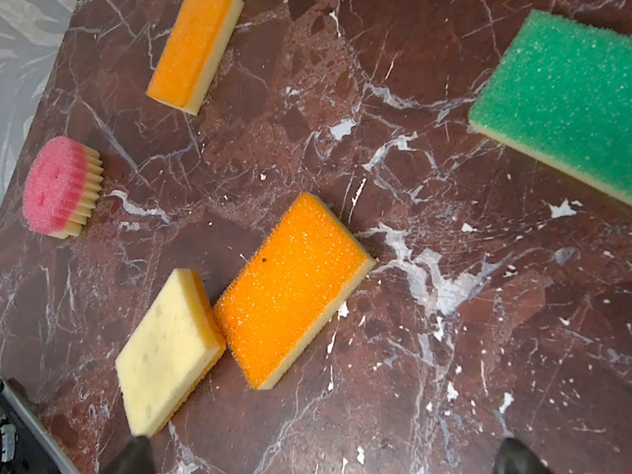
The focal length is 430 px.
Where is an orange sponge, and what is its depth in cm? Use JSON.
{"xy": [310, 263], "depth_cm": 28.9}
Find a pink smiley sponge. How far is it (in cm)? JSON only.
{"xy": [68, 172], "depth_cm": 46.7}
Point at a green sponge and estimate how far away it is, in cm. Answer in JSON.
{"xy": [625, 112], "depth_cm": 21.0}
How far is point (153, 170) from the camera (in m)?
0.445
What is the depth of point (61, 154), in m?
0.482
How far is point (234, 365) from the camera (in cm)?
32.9
